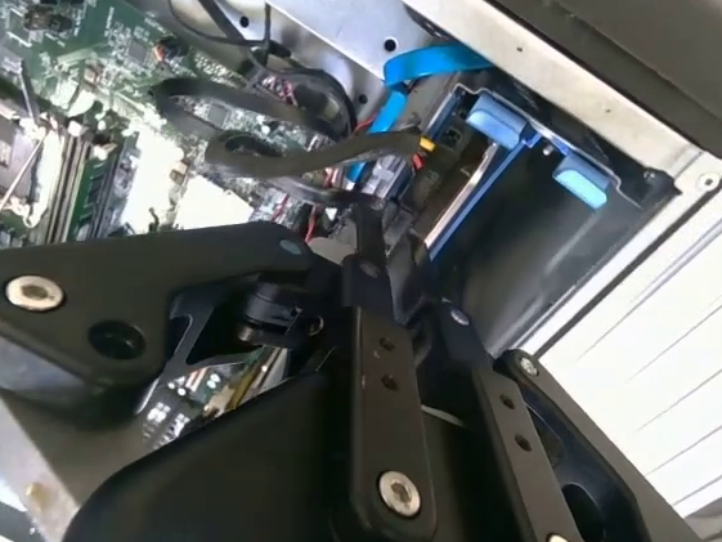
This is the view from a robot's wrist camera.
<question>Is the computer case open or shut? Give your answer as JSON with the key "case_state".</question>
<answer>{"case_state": "open"}</answer>
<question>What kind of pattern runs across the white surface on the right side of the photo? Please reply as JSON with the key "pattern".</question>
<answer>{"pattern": "parallel straight lines"}</answer>
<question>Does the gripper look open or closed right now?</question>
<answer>The gripper looks closed or very nearly closed, with its fingertips close together.</answer>
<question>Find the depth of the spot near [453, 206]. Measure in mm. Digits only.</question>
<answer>173</answer>
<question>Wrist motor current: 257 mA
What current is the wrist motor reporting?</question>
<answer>The wrist motor is reporting a current of 257 mA.</answer>
